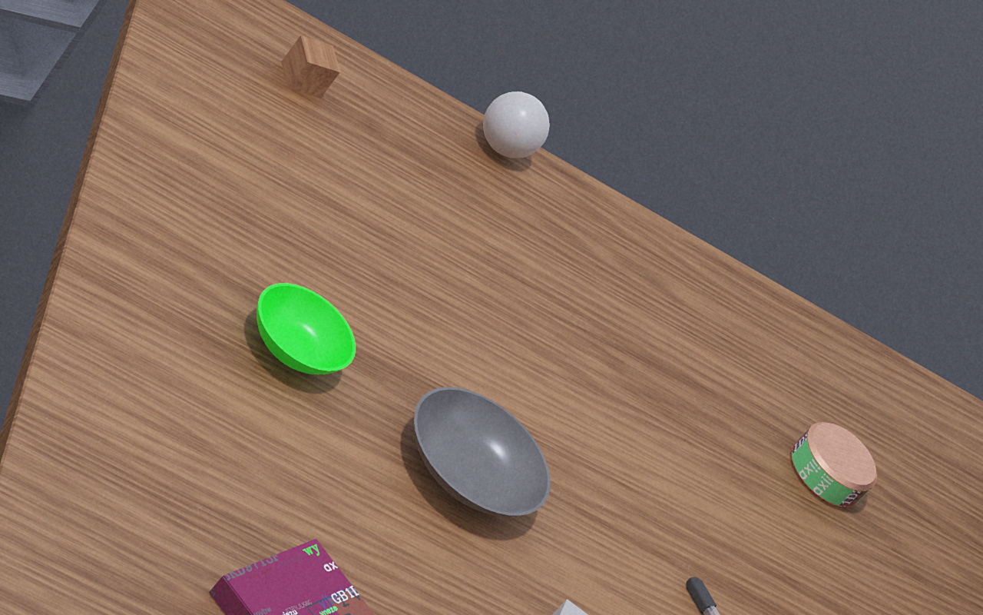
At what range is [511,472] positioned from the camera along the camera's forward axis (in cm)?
285.6

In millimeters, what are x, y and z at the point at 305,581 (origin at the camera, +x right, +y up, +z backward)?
(-151, -222, -2578)

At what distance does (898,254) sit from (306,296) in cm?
255.4

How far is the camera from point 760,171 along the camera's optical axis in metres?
5.165

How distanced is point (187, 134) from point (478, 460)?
1.342 ft

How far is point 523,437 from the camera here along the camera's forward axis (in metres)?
2.869

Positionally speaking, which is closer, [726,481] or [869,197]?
[726,481]

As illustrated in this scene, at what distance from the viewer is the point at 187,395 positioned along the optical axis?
8.810 ft

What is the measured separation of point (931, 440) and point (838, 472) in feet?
0.784

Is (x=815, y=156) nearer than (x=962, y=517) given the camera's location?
No

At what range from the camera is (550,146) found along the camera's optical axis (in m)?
4.852

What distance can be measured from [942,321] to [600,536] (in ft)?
7.832

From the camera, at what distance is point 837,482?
10.182 ft

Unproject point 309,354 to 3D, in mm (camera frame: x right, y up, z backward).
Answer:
(-161, -42, -2810)

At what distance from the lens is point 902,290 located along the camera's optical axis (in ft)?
16.954

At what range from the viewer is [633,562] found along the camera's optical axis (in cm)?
288.4

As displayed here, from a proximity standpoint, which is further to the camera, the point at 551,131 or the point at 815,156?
the point at 815,156
